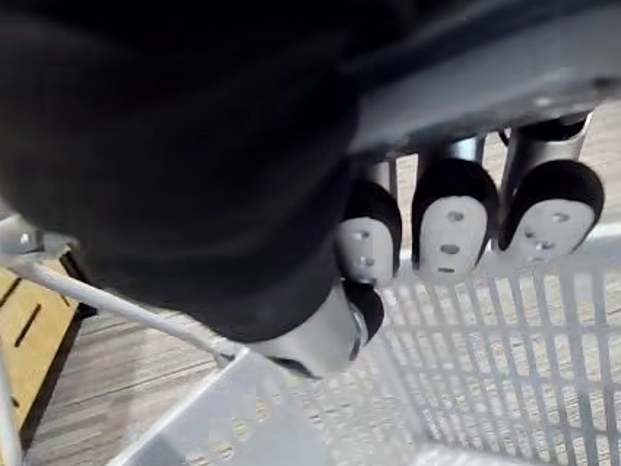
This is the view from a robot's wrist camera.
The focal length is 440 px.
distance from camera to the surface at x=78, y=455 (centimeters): 97.1
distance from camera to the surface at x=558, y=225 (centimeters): 9.3
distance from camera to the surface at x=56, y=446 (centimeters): 100.2
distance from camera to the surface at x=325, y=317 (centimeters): 9.0
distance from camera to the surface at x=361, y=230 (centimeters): 9.2
